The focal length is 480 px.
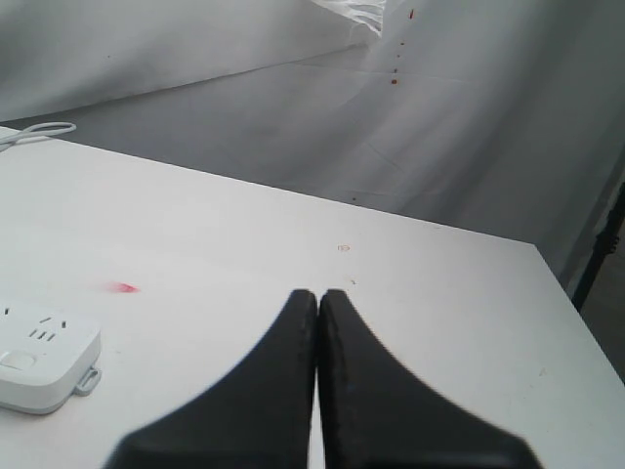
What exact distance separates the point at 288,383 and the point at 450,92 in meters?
0.89

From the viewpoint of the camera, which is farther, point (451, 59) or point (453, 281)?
point (451, 59)

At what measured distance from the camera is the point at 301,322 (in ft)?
0.32

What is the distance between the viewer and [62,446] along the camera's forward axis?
295 mm

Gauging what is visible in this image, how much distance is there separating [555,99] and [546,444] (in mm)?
688

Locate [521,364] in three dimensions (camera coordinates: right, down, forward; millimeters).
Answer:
(194, 140, 450)

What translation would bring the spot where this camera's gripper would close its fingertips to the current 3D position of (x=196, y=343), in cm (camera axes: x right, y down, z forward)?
(-9.5, 7.1, 27.3)

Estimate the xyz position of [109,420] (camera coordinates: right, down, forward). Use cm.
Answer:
(-13.2, 13.5, 31.7)

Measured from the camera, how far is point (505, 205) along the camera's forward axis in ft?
3.20

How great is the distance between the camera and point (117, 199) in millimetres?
575

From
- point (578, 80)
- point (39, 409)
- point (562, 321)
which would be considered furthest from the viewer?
point (578, 80)

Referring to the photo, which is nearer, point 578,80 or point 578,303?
point 578,80

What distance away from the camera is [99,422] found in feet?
1.03

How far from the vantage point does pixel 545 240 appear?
100.1 centimetres

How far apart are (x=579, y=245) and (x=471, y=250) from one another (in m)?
0.50

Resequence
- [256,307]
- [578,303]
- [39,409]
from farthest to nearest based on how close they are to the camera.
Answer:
[578,303] > [256,307] > [39,409]

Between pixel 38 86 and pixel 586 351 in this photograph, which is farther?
pixel 38 86

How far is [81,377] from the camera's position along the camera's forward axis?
337 millimetres

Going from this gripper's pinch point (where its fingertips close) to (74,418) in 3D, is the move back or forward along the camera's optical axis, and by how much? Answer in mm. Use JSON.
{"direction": "forward", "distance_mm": 193}

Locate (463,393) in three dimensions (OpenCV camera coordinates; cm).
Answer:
(12.6, 14.9, 40.3)

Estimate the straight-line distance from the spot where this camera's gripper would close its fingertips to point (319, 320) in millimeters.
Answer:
24

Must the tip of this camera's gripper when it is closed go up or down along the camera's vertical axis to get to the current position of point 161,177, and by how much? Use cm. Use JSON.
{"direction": "up", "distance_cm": 8.4}

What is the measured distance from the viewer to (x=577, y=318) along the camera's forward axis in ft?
1.77

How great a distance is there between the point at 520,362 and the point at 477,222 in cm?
57.5

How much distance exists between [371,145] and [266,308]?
0.56 m

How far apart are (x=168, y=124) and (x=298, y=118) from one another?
258 millimetres

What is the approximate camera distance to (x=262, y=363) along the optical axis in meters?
0.08
